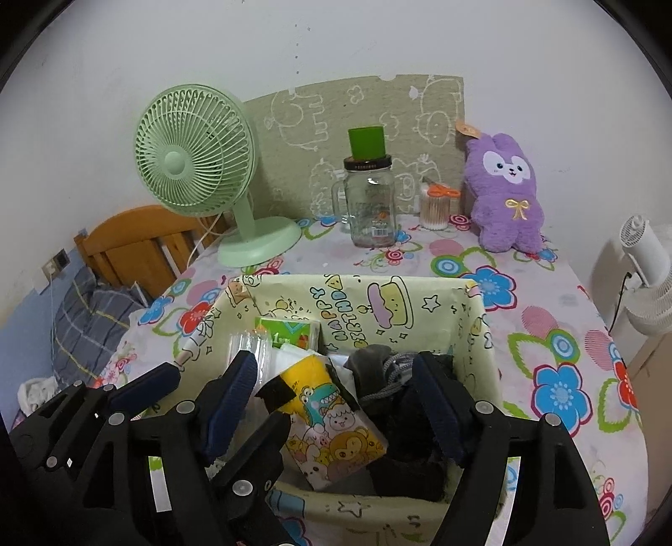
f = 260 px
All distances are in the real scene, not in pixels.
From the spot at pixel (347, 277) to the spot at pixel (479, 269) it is 23.5 cm.
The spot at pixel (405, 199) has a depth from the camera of 47.9 cm.
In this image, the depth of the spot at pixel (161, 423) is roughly 6.1 cm.
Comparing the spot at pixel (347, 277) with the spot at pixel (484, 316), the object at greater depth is the spot at pixel (347, 277).
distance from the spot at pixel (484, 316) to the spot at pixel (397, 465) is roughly 10.3 cm
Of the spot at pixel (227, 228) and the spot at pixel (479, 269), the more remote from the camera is the spot at pixel (227, 228).
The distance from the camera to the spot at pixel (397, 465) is 12.2 cm.
